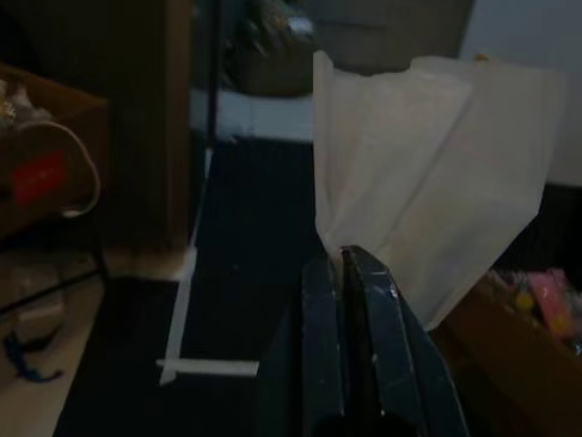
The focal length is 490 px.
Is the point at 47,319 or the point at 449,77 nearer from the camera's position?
the point at 449,77

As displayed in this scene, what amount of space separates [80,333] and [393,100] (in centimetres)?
105.0

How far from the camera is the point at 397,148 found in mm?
123

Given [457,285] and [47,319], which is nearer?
[457,285]

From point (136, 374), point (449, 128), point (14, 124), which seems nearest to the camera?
point (449, 128)

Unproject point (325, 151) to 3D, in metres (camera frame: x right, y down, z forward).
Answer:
(0.009, -0.018, 0.128)

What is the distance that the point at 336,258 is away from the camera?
110 millimetres

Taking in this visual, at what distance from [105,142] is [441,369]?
854mm

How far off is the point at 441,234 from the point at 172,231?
1151 mm

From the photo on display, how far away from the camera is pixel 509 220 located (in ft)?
0.413

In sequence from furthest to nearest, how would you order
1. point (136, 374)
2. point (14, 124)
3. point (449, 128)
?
point (136, 374) → point (14, 124) → point (449, 128)

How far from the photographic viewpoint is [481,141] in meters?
0.125

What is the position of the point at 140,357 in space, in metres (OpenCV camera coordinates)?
(-0.303, 0.280, 0.998)

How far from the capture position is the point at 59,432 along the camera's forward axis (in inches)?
34.22

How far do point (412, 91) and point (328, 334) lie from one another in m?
0.080

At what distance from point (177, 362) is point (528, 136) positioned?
969mm

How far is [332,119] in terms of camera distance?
130 millimetres

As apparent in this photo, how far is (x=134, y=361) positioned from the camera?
3.245ft

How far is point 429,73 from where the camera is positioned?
13.5 cm

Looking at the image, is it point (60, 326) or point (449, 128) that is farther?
point (60, 326)

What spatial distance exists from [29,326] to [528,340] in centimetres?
96.3

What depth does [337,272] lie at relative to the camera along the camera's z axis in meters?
0.100

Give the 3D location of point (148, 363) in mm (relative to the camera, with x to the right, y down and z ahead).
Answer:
(-283, 289, 987)
